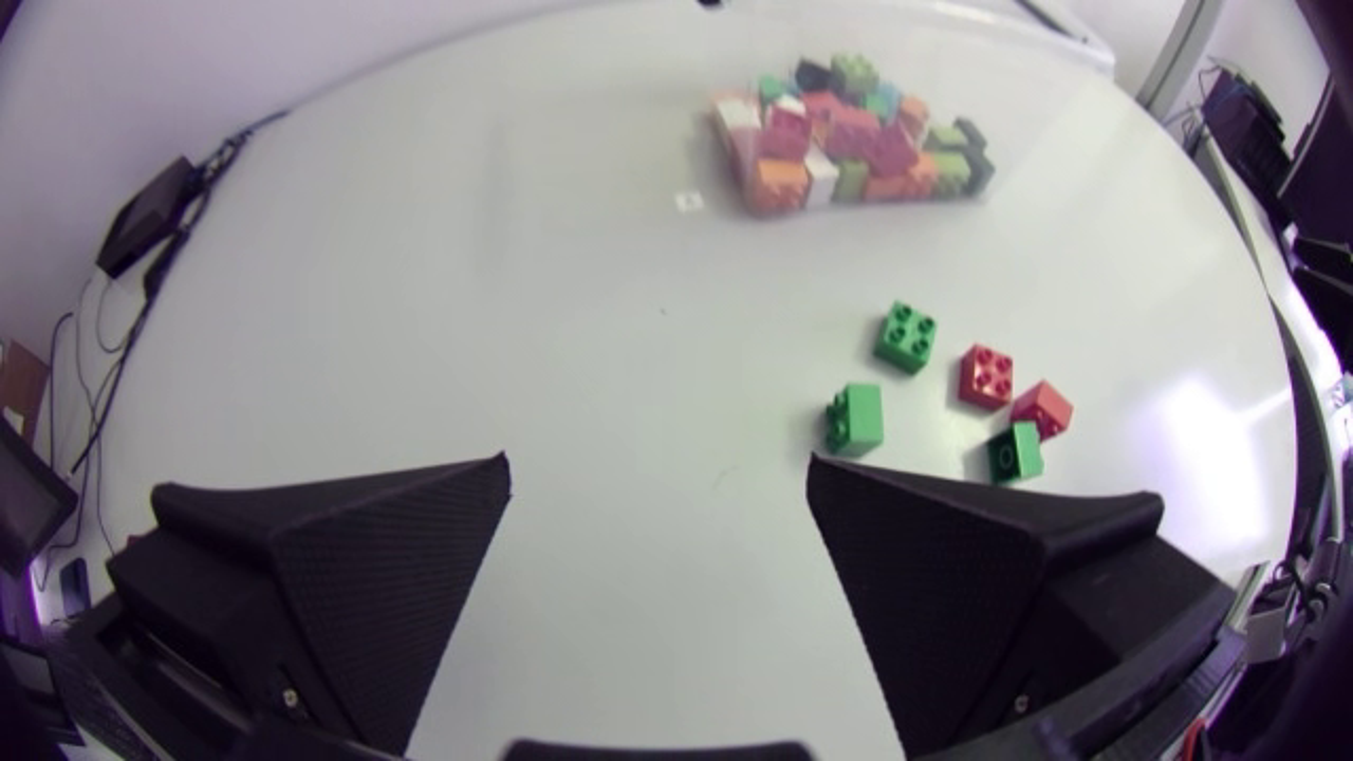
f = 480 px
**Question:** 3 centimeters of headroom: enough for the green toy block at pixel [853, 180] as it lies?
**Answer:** No.

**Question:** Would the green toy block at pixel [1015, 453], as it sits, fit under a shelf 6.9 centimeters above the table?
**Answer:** Yes.

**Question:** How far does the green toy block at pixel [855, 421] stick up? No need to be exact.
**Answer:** 3 centimeters.

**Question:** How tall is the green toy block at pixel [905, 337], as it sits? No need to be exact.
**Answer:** 2 centimeters.

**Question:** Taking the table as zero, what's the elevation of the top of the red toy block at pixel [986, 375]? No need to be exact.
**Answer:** 2 centimeters.

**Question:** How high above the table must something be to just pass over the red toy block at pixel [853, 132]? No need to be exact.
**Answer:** 9 centimeters.

